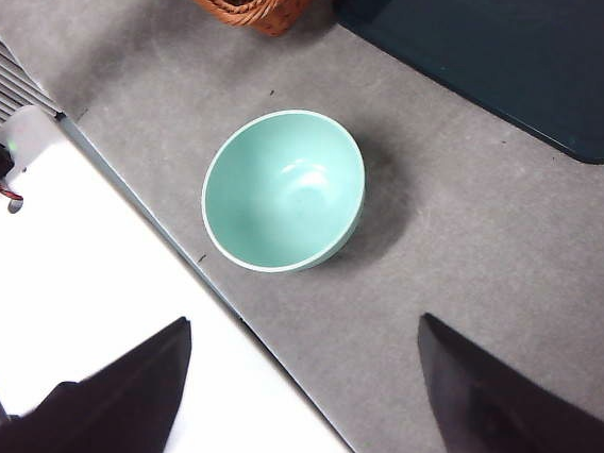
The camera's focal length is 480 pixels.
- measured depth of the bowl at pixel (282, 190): 0.38 m.
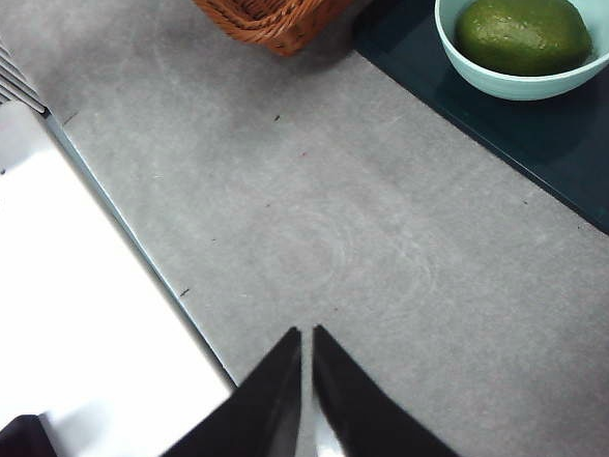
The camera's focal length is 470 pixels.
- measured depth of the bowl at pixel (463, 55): 0.32 m.
